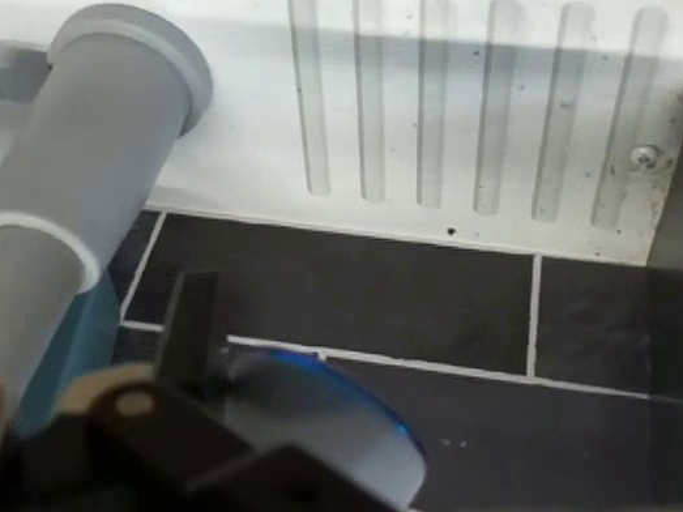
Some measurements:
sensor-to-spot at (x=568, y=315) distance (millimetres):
306
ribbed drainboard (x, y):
(x=398, y=109)
